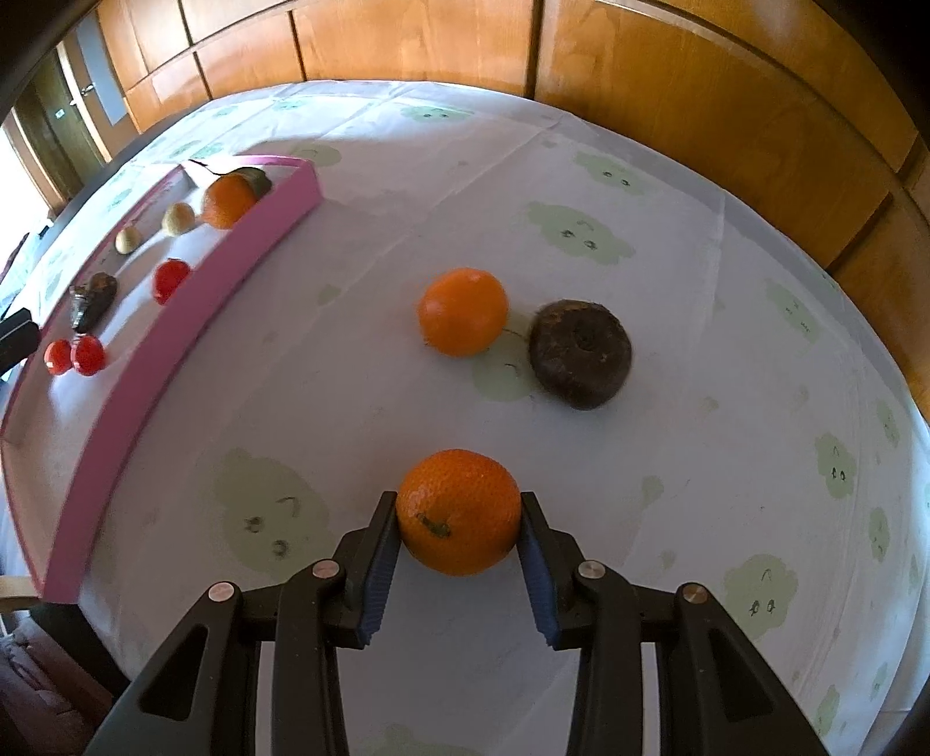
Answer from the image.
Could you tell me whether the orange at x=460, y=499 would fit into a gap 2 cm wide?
No
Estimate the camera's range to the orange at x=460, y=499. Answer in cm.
10.3 cm
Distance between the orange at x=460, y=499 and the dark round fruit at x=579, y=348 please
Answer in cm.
7.4 cm
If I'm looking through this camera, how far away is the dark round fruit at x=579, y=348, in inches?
5.2 in
